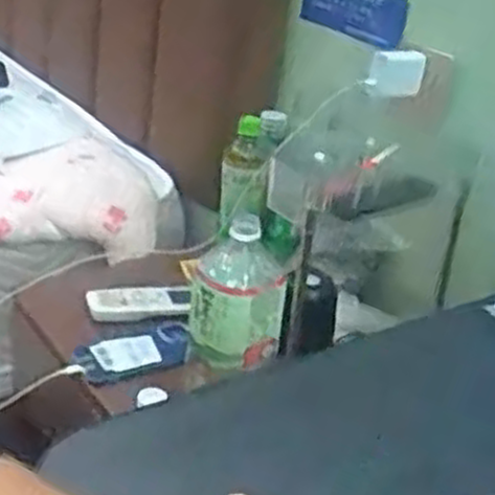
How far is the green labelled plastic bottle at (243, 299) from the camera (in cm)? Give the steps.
Opposite edges: (249, 212), (228, 368)
True span ~ 15.5 cm
Apparent span = sqrt((249 - 228)**2 + (368 - 212)**2) = 157 px
Focal length ~ 840 px
Depth = focal length * true span / apparent span = 840 * 15.5 / 157 = 82.9 cm
